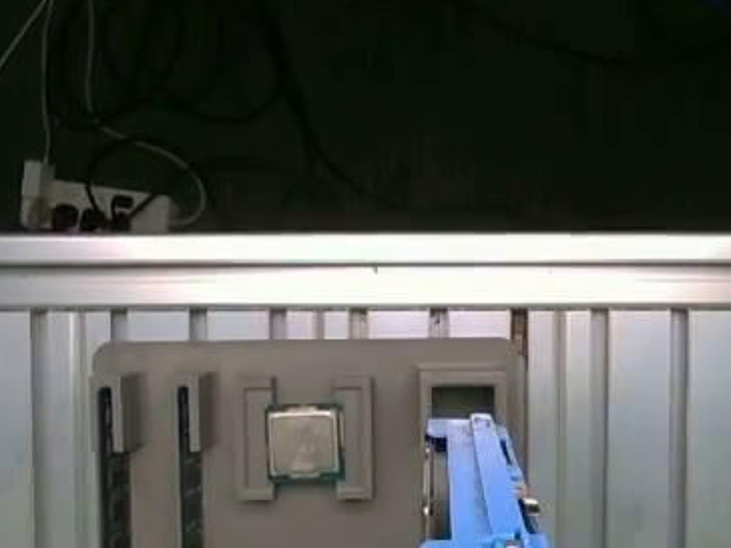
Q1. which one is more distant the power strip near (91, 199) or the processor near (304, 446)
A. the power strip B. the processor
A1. A

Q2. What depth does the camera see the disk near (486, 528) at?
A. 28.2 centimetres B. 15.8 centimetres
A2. B

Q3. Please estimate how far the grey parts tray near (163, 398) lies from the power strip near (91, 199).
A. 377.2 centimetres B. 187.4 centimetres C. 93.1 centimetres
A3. C

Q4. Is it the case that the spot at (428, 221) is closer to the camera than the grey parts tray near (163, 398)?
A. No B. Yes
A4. A

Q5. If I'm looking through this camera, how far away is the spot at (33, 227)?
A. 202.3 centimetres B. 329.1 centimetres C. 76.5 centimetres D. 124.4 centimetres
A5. D

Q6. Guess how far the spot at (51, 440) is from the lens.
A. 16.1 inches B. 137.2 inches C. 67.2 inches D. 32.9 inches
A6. A

